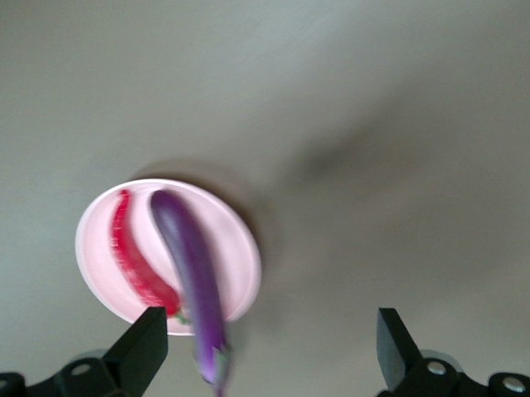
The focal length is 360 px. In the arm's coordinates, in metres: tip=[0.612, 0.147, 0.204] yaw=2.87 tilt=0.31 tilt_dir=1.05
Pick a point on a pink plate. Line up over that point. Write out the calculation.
Pink plate: at (96, 242)
Spot straight below the gripper: (302, 160)
Offset right in the image ≈ -0.232 m
Offset up in the image ≈ -0.092 m
Image right, in the arm's axes = (cos(yaw), sin(yaw)) = (cos(2.87), sin(2.87)) = (-0.963, 0.268)
Image up, in the arm's axes = (-sin(yaw), cos(yaw)) = (-0.268, -0.963)
Move = offset right × image right + offset up × image up = -0.232 × (-0.963, 0.268) + (-0.092) × (-0.268, -0.963) = (0.248, 0.026) m
Goal = tip + move = (0.612, 0.147) + (0.248, 0.026) = (0.860, 0.173) m
Distance to move = √(0.248² + 0.026²) = 0.249 m
Lined up to begin with (within 0.02 m)? 0.249 ≥ 0.02, so no
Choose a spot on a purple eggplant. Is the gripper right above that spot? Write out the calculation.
Purple eggplant: at (190, 278)
Spot straight below the gripper: (302, 160)
Offset right in the image ≈ -0.114 m
Offset up in the image ≈ -0.111 m
Image right, in the arm's axes = (cos(yaw), sin(yaw)) = (cos(2.87), sin(2.87)) = (-0.963, 0.268)
Image up, in the arm's axes = (-sin(yaw), cos(yaw)) = (-0.268, -0.963)
Move = offset right × image right + offset up × image up = -0.114 × (-0.963, 0.268) + (-0.111) × (-0.268, -0.963) = (0.140, 0.076) m
Goal = tip + move = (0.612, 0.147) + (0.140, 0.076) = (0.752, 0.223) m
Distance to move = √(0.140² + 0.076²) = 0.159 m
Lined up (within 0.02 m)? 0.159 ≥ 0.02, so no
